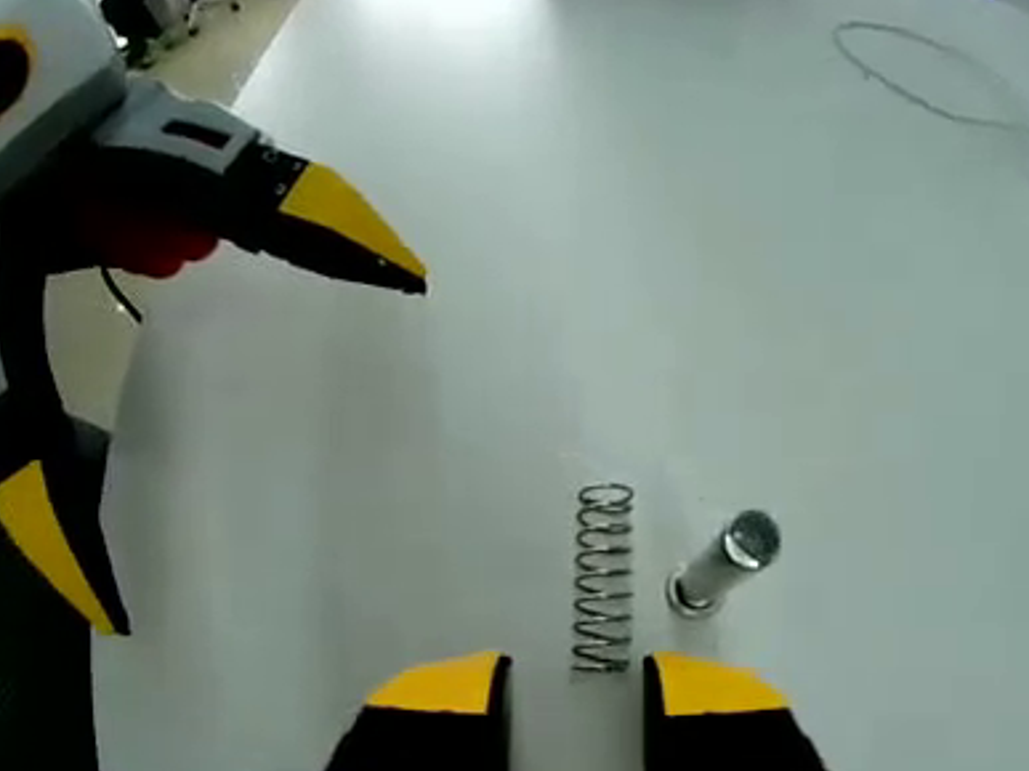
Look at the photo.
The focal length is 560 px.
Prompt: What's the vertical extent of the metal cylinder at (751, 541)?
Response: I'd say 5.8 centimetres.

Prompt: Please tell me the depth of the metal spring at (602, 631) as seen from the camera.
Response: It's roughly 14.5 centimetres from the lens.

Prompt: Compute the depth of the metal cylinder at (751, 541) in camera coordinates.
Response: Around 10.0 centimetres.

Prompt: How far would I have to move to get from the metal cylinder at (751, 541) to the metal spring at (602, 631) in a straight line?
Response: 6.4 centimetres or so.

